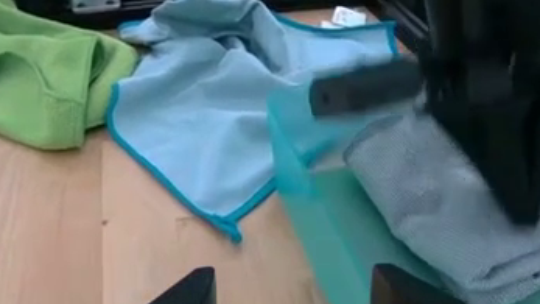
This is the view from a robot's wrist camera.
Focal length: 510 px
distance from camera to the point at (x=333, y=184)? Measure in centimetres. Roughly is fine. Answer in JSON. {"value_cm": 35}
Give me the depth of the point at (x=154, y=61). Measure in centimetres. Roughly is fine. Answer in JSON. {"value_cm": 44}
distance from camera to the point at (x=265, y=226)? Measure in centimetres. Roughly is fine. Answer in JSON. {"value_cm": 32}
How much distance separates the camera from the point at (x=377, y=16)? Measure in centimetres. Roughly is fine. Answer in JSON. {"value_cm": 58}
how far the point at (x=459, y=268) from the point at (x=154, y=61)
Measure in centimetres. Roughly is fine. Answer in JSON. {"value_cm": 30}
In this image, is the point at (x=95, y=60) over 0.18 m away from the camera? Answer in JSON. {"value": true}
